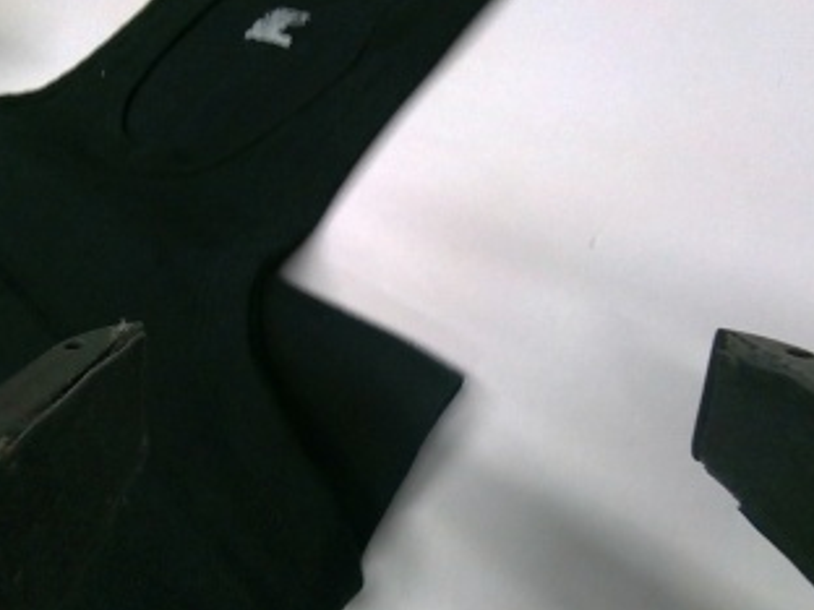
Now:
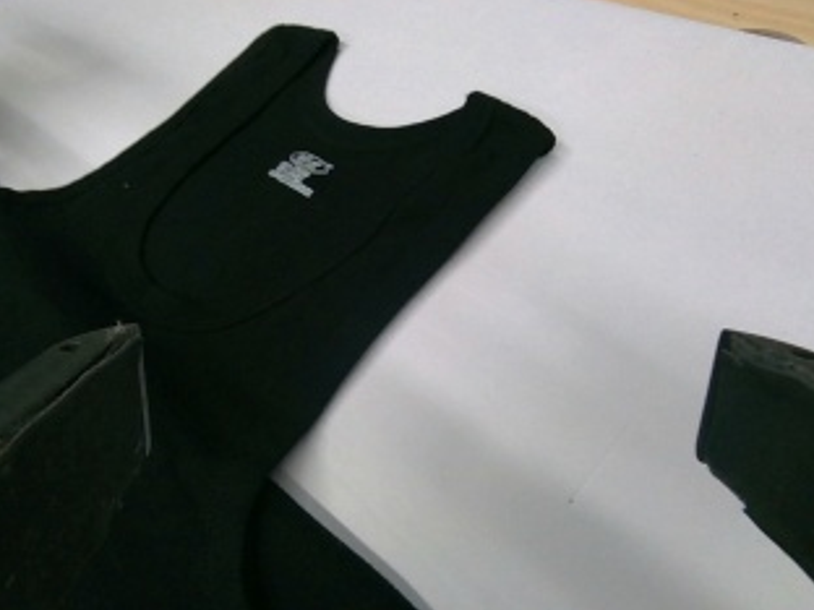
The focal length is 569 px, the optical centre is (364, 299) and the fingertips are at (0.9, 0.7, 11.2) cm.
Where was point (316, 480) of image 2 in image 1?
[323, 274]
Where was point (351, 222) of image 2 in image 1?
[333, 55]
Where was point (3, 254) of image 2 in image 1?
out of view
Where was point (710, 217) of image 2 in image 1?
out of view
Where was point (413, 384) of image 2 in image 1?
[413, 177]
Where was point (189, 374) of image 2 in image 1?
[181, 208]
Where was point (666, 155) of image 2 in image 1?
out of view
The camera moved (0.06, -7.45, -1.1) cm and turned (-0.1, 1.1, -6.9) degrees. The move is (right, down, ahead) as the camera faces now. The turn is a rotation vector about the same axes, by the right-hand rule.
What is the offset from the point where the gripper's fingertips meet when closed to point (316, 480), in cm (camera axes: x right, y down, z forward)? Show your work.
Match in image 1: (323, 274)
Lens distortion: small
With the camera's turn undone = (323, 274) rotated by (0.1, -1.1, 6.9) degrees = (315, 268)
Shift in y = 268 - 480 = -212 px
Pixels from centre = 268 - 299 = -31 px
Depth = (focal length * move down - pixels from centre * move ahead) / shift = (569 * (-7.45) - (-31) * (-1.1)) / (-212) = (-4239.05 - 34.1) / (-212) = -4273.15 / (-212) = 20.2 cm
Right of the camera = (x - centre x) * depth / focal length = (316 - 364) * 20.2 / 569 = -1.7 cm
Down from the camera = (y - centre y) * depth / focal length = (480 - 299) * 20.2 / 569 = 6.4 cm
From the fingertips = (right, down, depth) - fingertips = (-1.7, 6.4, 20.2) - (0.9, 0.7, 11.2) = (-2.6, 5.7, 9.0) cm
Between the fingers? no
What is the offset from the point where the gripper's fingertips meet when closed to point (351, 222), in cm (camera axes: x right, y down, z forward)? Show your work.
Match in image 1: (333, 55)
Lens distortion: small
With the camera's turn undone = (333, 55) rotated by (0.1, -1.1, 6.9) degrees = (352, 51)
Shift in y = 51 - 222 = -171 px
Pixels from centre = 51 - 299 = -248 px
Depth = (focal length * move down - pixels from centre * move ahead) / shift = (569 * (-7.45) - (-248) * (-1.1)) / (-171) = (-4239.05 - 272.8) / (-171) = -4511.85 / (-171) = 26.4 cm
Right of the camera = (x - centre x) * depth / focal length = (351 - 364) * 26.4 / 569 = -0.6 cm
Down from the camera = (y - centre y) * depth / focal length = (222 - 299) * 26.4 / 569 = -3.6 cm
From the fingertips = (right, down, depth) - fingertips = (-0.6, -3.6, 26.4) - (0.9, 0.7, 11.2) = (-1.5, -4.3, 15.2) cm
Between the fingers? no
